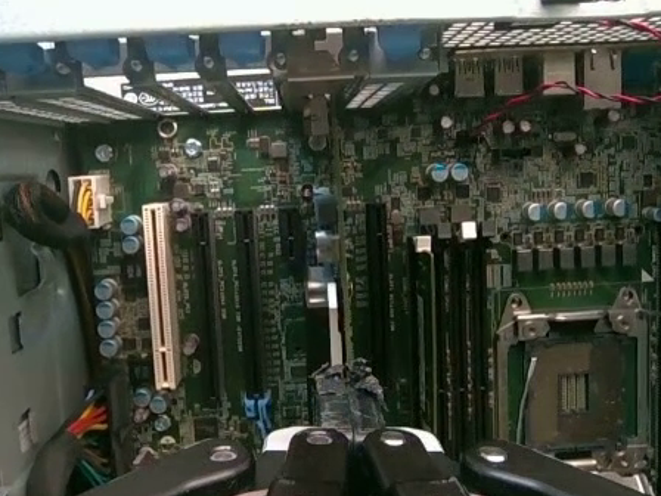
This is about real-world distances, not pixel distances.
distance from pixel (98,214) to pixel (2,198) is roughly 47 millimeters
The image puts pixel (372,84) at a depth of 180 millimeters.
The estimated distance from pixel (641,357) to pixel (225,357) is 206 millimeters.
